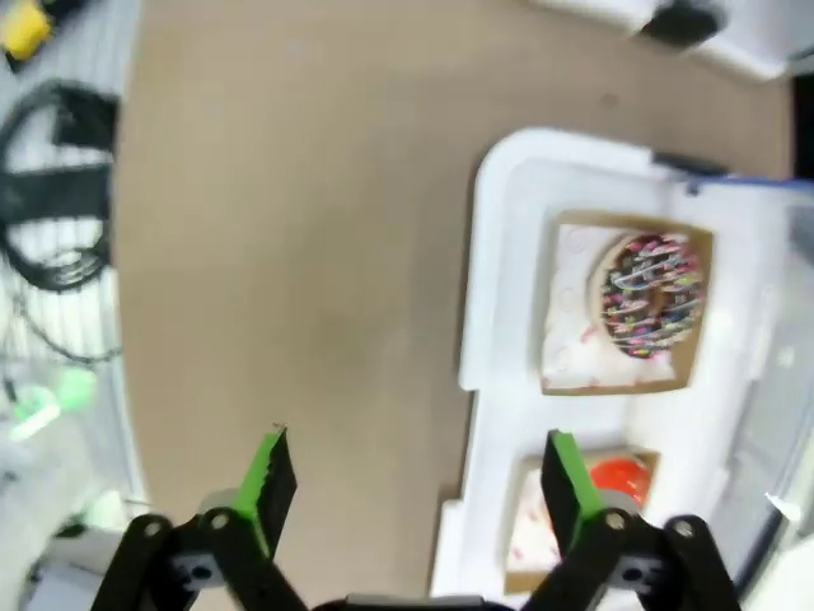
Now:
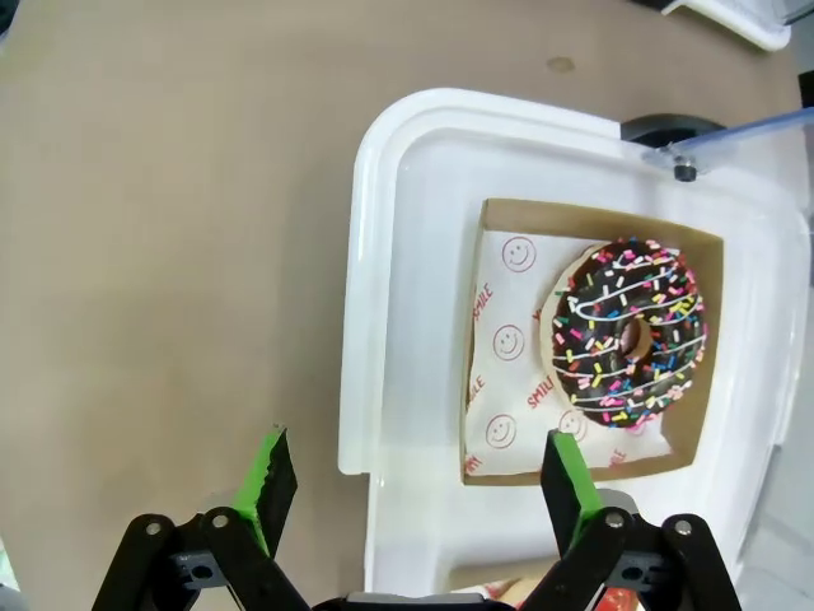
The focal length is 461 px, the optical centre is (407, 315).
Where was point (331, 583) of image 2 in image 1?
[439, 476]
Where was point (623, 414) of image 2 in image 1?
[643, 349]
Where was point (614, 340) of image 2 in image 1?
[639, 302]
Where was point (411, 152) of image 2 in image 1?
[513, 173]
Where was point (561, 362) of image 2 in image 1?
[604, 315]
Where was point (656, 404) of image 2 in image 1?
[665, 343]
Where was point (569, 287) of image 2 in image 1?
[611, 266]
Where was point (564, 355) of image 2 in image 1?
[606, 311]
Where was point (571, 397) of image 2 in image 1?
[610, 337]
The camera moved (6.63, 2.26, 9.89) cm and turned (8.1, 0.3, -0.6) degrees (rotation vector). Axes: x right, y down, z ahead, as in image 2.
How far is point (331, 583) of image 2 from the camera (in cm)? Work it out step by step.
Same point in image 1: (439, 476)
Lens distortion: too large to triangulate
Estimated depth ≈ 23.5 cm
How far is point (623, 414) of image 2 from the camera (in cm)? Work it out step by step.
Same point in image 1: (643, 349)
Lens distortion: too large to triangulate
Estimated depth ≈ 20.1 cm
